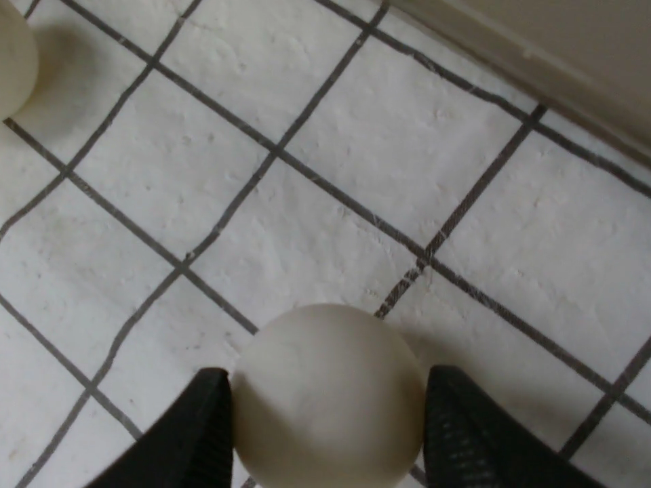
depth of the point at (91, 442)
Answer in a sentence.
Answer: Its depth is about 15.1 centimetres.
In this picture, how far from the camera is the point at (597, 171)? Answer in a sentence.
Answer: It's 13.7 centimetres away.
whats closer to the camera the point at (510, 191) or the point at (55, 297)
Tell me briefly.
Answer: The point at (510, 191), by the look of it.
